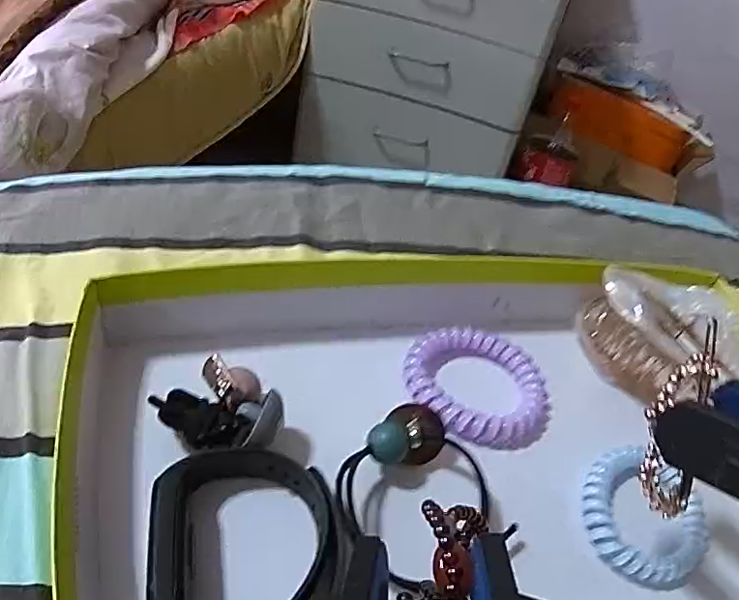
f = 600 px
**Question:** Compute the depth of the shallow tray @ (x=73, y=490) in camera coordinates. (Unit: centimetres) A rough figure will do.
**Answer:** 14

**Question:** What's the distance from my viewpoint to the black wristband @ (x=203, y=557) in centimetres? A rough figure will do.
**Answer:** 15

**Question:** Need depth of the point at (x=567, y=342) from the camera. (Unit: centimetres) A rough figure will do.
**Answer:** 24

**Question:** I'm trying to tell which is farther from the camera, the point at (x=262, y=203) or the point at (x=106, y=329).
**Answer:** point at (x=262, y=203)

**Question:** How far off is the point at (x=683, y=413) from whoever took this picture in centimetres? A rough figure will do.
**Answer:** 13

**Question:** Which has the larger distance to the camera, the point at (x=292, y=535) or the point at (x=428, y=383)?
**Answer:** point at (x=428, y=383)

